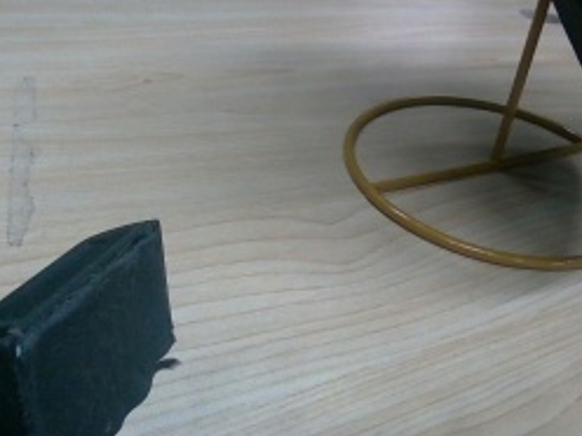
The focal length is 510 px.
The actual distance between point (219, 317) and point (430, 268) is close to 9 centimetres.
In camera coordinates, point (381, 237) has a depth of 22 centimetres.
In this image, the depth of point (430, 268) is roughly 20 centimetres.
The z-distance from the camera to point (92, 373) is 7 centimetres.
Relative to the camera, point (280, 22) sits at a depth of 43 centimetres.
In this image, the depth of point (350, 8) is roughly 48 centimetres.
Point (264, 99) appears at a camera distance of 31 centimetres.
